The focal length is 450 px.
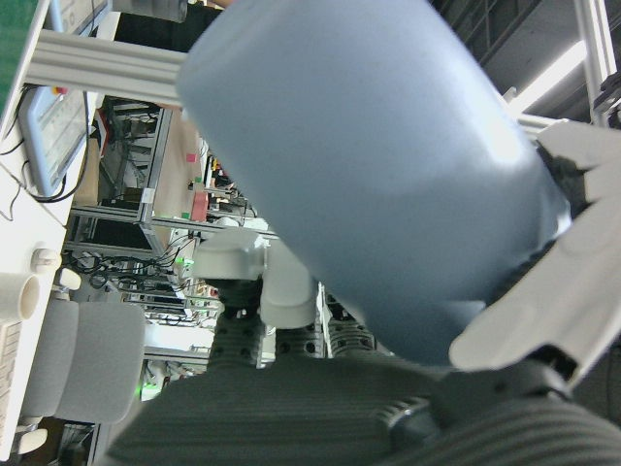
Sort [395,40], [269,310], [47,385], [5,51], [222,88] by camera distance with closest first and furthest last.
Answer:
[395,40] → [222,88] → [269,310] → [5,51] → [47,385]

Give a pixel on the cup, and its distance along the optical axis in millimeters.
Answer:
[369,175], 109 millimeters

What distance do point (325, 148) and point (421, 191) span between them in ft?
0.08

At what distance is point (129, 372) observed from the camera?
1.74 m

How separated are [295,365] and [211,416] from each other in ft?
0.08

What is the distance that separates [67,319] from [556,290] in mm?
1882

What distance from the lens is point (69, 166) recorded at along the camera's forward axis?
1085 mm

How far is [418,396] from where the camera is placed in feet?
0.33

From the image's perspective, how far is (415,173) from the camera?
10.9 cm

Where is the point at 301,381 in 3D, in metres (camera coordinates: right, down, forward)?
(-0.003, 0.035, 0.108)

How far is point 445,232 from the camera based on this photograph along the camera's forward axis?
0.11 metres

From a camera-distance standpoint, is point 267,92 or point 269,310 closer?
point 267,92

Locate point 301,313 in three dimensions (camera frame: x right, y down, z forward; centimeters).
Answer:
(-0.4, 2.8, 16.3)

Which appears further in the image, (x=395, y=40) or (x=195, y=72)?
(x=195, y=72)

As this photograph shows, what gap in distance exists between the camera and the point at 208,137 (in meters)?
0.15

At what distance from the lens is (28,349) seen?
1.04 metres

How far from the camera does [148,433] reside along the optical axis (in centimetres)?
9.8

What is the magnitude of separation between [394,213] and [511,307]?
3.6cm
